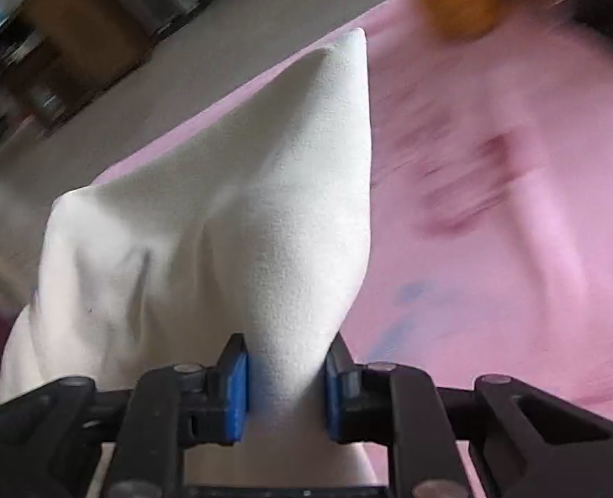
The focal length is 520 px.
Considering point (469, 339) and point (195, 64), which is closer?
point (469, 339)

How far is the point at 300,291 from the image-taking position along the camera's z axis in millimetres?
121

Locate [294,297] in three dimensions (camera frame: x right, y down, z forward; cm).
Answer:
(-0.3, 1.1, 12.0)

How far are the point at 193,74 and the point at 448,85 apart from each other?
5.253ft

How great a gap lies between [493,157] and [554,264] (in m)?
0.110

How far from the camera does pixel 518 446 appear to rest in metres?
0.067

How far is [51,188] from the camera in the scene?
2.085 m

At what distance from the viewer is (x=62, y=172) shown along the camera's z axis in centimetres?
208.7

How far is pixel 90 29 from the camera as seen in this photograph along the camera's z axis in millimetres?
2121

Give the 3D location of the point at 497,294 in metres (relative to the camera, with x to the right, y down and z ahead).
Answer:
(0.121, 0.030, 0.318)

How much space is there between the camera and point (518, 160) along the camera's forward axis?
365 millimetres

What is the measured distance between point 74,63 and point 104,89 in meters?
0.208

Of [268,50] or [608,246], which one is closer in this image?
[608,246]

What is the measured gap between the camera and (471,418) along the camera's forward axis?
0.292ft

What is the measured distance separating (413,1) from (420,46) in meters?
0.093

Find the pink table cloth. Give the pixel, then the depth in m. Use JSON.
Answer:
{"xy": [561, 241], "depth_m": 0.312}

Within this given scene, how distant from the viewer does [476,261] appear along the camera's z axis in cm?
34.0

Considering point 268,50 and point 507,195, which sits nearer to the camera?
point 507,195
